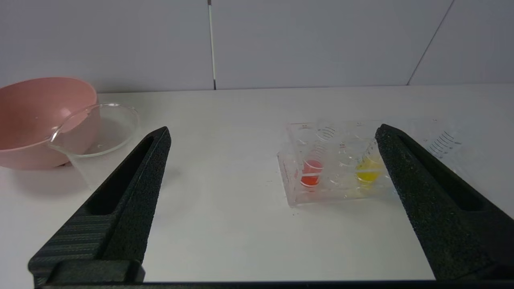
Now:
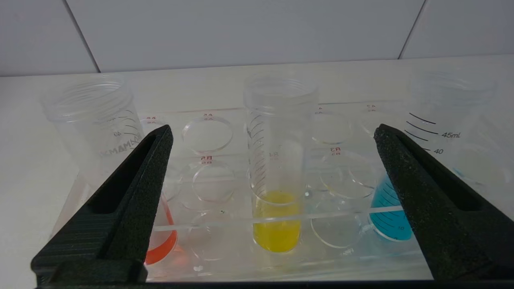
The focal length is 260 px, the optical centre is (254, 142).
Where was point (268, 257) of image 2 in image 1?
[348, 189]
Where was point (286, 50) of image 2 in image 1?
[331, 77]
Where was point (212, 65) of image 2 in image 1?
[283, 85]
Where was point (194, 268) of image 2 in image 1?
[315, 193]
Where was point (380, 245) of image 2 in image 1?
hidden
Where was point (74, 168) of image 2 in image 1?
[224, 149]
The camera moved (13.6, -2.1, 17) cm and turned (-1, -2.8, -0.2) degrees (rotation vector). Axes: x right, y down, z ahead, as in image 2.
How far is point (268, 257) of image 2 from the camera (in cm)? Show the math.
In image 1: (348, 189)
Lens distortion: small
Corrected for the turn = (348, 189) rotated by (1, 2.8, 0.2) degrees = (362, 186)
Shift in x = 362 - 268 = 94 px
Pixels from centre = 362 - 254 = 108 px
Depth = (focal length · move right - pixels from centre · move ahead) / shift = (260 · 13.6 - 108 · 17) / 94 = (3536 - 1836) / 94 = 1700 / 94 = 18.1 cm
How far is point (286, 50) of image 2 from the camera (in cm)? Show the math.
In image 1: (331, 77)
Lens distortion: small
Corrected for the turn = (331, 77) rotated by (1, 2.8, 0.2) degrees = (346, 71)
Shift in x = 346 - 286 = 60 px
Pixels from centre = 346 - 254 = 92 px
Depth = (focal length · move right - pixels from centre · move ahead) / shift = (260 · 13.6 - 92 · 17) / 60 = (3536 - 1564) / 60 = 1972 / 60 = 32.9 cm
